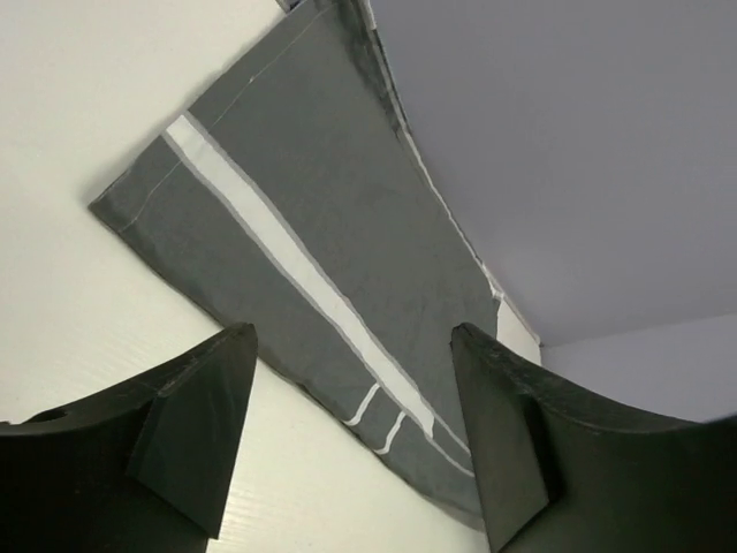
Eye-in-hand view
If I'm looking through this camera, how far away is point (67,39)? around 10.0 in
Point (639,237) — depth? around 28.0 in
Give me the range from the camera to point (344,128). around 19.5 in
